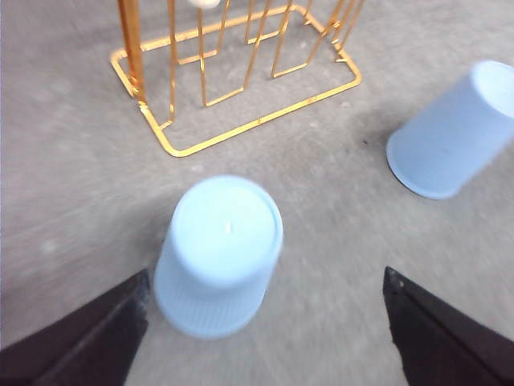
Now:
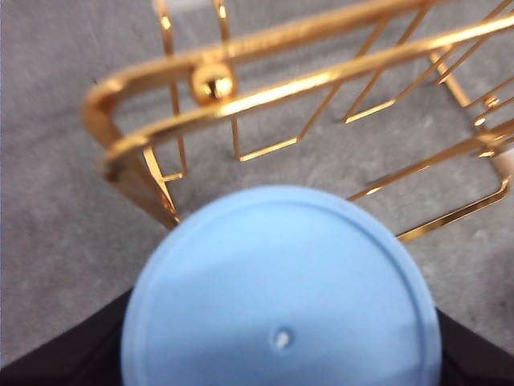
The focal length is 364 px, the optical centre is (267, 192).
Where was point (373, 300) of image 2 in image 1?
moved
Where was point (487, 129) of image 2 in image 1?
[342, 48]
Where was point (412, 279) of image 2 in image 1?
moved
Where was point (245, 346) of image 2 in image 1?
moved
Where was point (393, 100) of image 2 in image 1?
[278, 31]
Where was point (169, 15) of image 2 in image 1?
out of view
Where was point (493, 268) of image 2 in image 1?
[356, 122]
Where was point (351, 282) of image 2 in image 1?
moved
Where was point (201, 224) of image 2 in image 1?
moved
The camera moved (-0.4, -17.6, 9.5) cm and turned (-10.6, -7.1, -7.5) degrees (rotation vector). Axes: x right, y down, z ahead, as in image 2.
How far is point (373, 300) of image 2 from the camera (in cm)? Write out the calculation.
In image 1: it moved, so can't triangulate
Depth by eye ≈ 7.5 cm
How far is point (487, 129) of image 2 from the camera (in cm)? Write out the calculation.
In image 1: (342, 48)
Lens distortion: small
Without the rotation = (342, 48) rotated by (10.6, 7.1, 7.5) degrees = (426, -29)
Parallax in y = -29 - 129 = -158 px
Pixels from centre = -29 - 192 = -221 px
Depth = (focal length · move down - pixels from centre · move ahead) / parallax = (364 · (-17.6) - (-221) · 9.5) / (-158) = (-6406.4 - (-2099.5)) / (-158) = -4306.9 / (-158) = 27.3 cm
